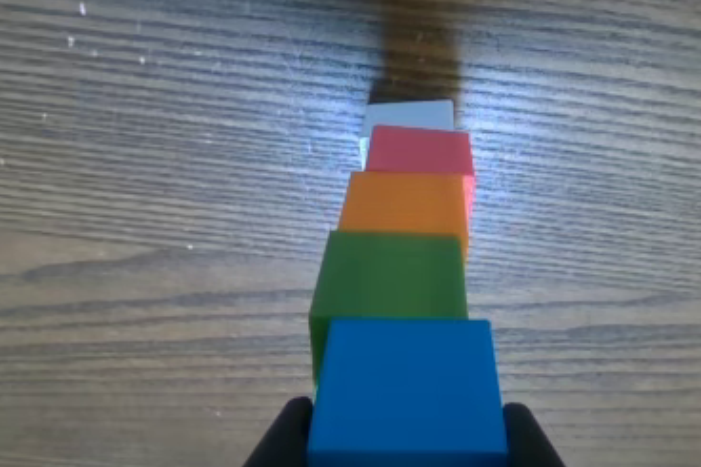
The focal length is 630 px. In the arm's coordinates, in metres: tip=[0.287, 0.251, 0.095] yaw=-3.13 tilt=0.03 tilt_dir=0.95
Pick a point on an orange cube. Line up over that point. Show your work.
Orange cube: at (397, 203)
Going straight down, the gripper lands at: (406, 438)
Error right in the image ≈ -0.004 m
Error up in the image ≈ 0.020 m
Image right, in the arm's axes = (cos(yaw), sin(yaw)) = (cos(-3.13), sin(-3.13)) = (-1.000, -0.012)
Image up, in the arm's axes = (-sin(yaw), cos(yaw)) = (0.012, -1.000)
Move = error right · image right + error up · image up = -0.004 · (-1.000, -0.012) + 0.020 · (0.012, -1.000) = (0.004, -0.020) m
New position = tip + move = (0.287, 0.251) + (0.004, -0.020) = (0.291, 0.231) m
Distance to move = √(0.004² + (-0.020)²) = 0.02040 m
Lined up before moving (within 0.02 m)? 0.02040 ≥ 0.02, so no
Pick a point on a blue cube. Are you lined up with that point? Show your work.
Blue cube: at (404, 450)
Going straight down, the gripper lands at: (406, 438)
Error right in the image ≈ 0.000 m
Error up in the image ≈ 0.016 m
Image right, in the arm's axes = (cos(yaw), sin(yaw)) = (cos(-3.13), sin(-3.13)) = (-1.000, -0.012)
Image up, in the arm's axes = (-sin(yaw), cos(yaw)) = (0.012, -1.000)
Move = error right · image right + error up · image up = 0.000 · (-1.000, -0.012) + 0.016 · (0.012, -1.000) = (0.000, -0.016) m
New position = tip + move = (0.287, 0.251) + (0.000, -0.016) = (0.287, 0.235) m
Distance to move = √(0.000² + (-0.016)²) = 0.016 m
Lined up (within 0.02 m)? 0.016 < 0.02, so yes
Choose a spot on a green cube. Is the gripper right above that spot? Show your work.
Green cube: at (389, 271)
Going straight down, the gripper lands at: (406, 438)
Error right in the image ≈ -0.005 m
Error up in the image ≈ 0.017 m
Image right, in the arm's axes = (cos(yaw), sin(yaw)) = (cos(-3.13), sin(-3.13)) = (-1.000, -0.012)
Image up, in the arm's axes = (-sin(yaw), cos(yaw)) = (0.012, -1.000)
Move = error right · image right + error up · image up = -0.005 · (-1.000, -0.012) + 0.017 · (0.012, -1.000) = (0.005, -0.017) m
New position = tip + move = (0.287, 0.251) + (0.005, -0.017) = (0.292, 0.234) m
Distance to move = √(0.005² + (-0.017)²) = 0.018 m
Lined up (within 0.02 m)? 0.018 < 0.02, so yes
